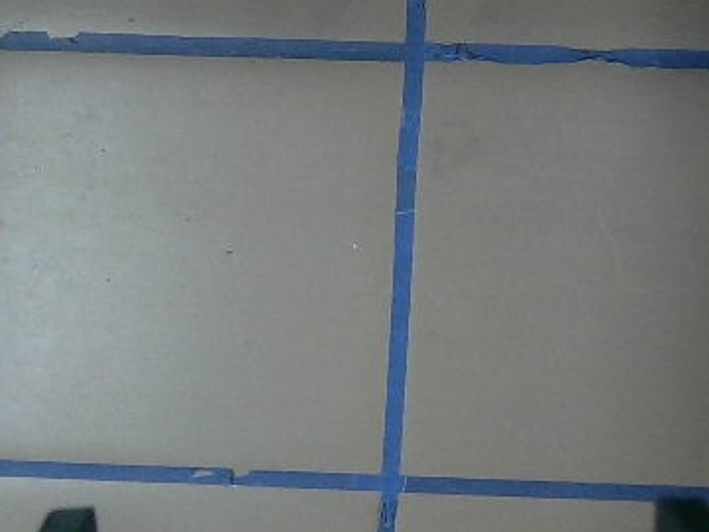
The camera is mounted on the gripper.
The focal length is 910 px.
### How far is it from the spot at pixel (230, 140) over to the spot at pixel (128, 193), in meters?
approximately 0.063 m

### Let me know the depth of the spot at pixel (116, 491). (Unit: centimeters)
approximately 52.4 cm

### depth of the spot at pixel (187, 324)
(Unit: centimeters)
approximately 50.1 cm

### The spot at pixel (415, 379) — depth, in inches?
approximately 20.2 in

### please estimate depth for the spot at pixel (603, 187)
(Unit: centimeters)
approximately 49.0 cm

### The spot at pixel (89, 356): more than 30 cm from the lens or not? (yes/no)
yes

